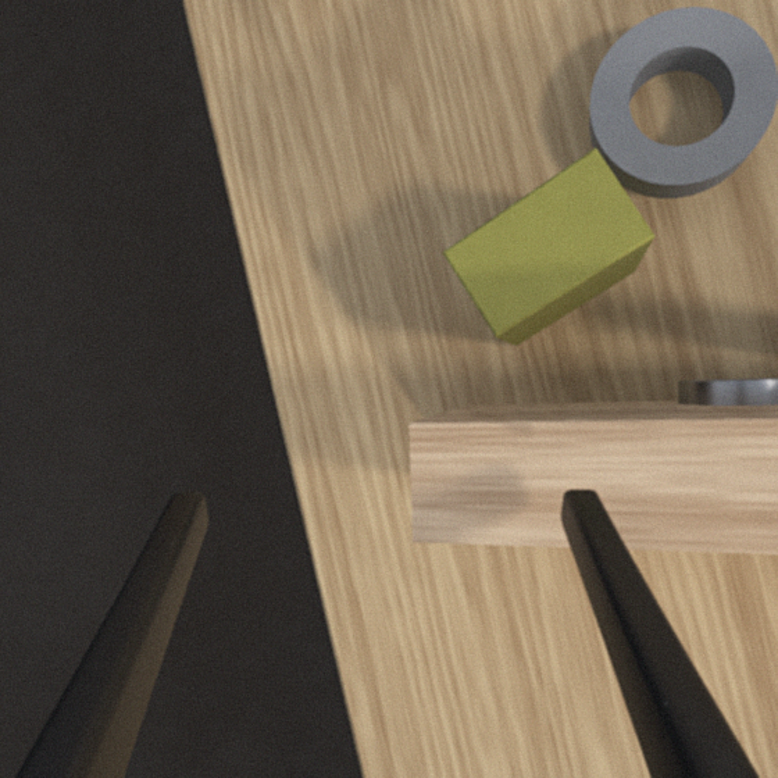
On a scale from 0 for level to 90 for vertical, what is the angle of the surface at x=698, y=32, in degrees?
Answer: 0
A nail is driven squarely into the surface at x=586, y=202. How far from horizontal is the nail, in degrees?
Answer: 90
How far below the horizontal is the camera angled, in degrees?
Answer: 75
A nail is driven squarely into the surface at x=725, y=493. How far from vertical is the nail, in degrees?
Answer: 0
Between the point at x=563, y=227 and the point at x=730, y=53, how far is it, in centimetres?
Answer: 9
